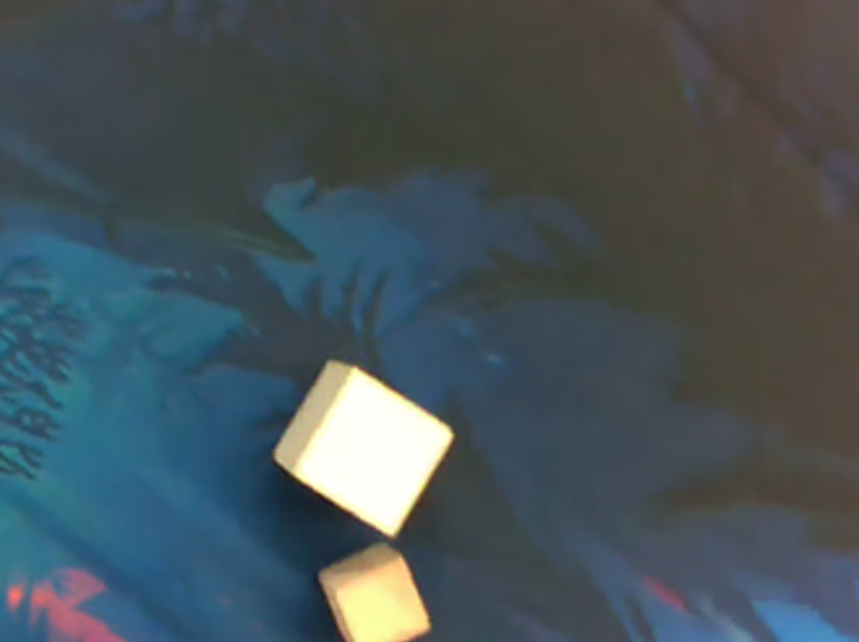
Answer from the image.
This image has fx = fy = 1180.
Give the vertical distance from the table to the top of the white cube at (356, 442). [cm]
3.0 centimeters
